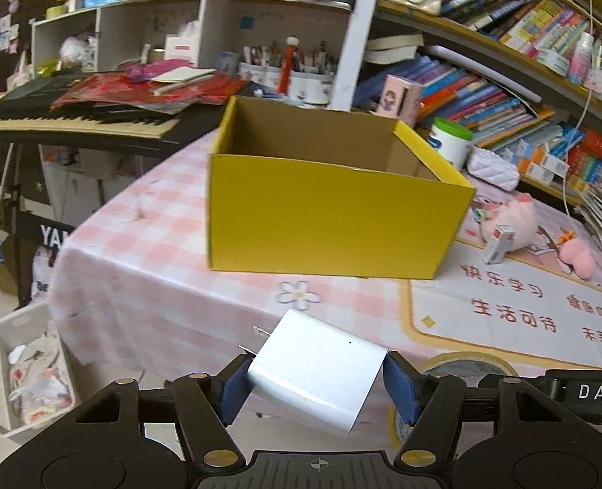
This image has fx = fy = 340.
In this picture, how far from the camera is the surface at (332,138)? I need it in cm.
45.7 cm
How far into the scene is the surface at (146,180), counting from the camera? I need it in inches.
17.1 in
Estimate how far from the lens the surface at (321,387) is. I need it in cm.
11.8 cm
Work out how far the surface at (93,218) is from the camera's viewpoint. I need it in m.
0.347 m
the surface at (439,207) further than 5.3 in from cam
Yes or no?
Yes
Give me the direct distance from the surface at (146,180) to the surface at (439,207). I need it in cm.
37.6 cm
